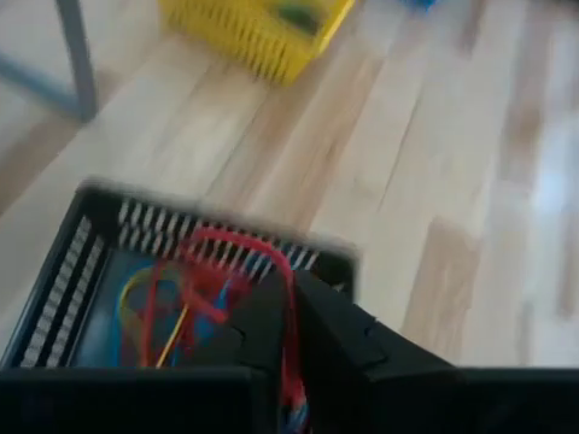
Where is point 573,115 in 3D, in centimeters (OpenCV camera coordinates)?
(31.2, -11.2, 45.8)

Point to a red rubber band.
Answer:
(227, 246)

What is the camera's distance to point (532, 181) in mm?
389

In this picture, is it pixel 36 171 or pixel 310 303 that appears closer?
pixel 310 303

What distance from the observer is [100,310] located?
0.216m

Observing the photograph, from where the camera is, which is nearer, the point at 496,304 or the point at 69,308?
the point at 69,308

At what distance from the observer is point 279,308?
0.081 metres

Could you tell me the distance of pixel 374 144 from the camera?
34.5 cm

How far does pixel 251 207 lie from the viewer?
28.1cm

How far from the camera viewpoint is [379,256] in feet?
0.978

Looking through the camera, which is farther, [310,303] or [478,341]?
[478,341]

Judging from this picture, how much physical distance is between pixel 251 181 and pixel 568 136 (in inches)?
14.12

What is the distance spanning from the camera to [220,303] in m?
0.223

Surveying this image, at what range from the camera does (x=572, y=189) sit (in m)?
0.402

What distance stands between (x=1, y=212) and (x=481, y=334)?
0.338 m

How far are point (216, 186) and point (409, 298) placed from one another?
0.162 metres

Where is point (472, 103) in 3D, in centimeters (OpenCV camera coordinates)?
(18.4, -11.5, 41.2)

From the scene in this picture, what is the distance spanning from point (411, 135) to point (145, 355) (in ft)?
0.943
